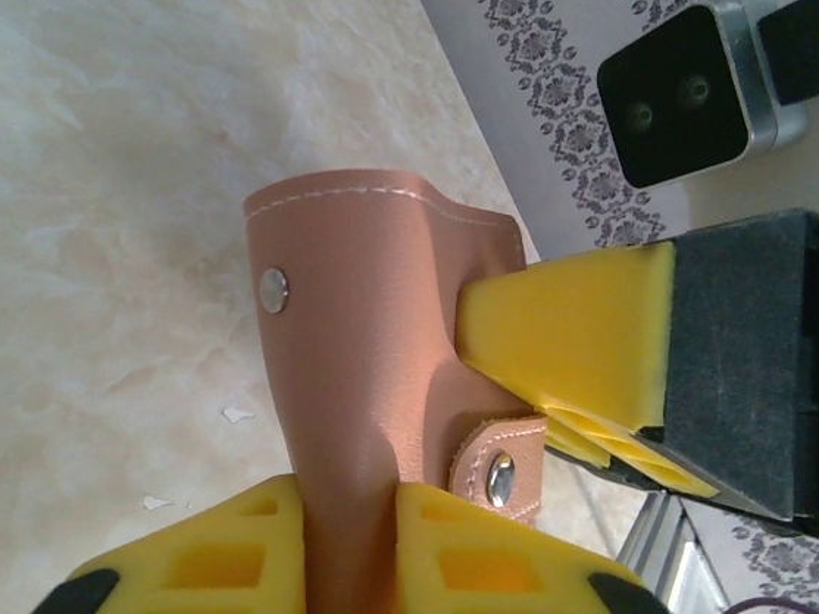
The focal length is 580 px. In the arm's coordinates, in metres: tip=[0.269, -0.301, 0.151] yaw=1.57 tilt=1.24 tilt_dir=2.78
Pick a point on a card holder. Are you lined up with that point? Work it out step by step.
Card holder: at (358, 387)
Spot straight below the gripper: (20, 600)
Offset right in the image: about -0.016 m, after correcting for the viewing angle (in raw pixels, the point is right of the landing spot)
Offset up in the image: about 0.011 m
Image right, in the arm's axes = (cos(yaw), sin(yaw)) = (cos(1.57), sin(1.57)) = (0.001, 1.000)
Image up, in the arm's axes = (-sin(yaw), cos(yaw)) = (-1.000, 0.001)
Move = offset right * image right + offset up * image up = -0.016 * (0.001, 1.000) + 0.011 * (-1.000, 0.001) = (-0.011, -0.016) m
Goal = tip + move = (0.269, -0.301) + (-0.011, -0.016) = (0.258, -0.317) m
Distance to move = sqrt((-0.011)^2 + (-0.016)^2) = 0.019 m
Lined up (within 0.02 m)? 0.019 < 0.02, so yes
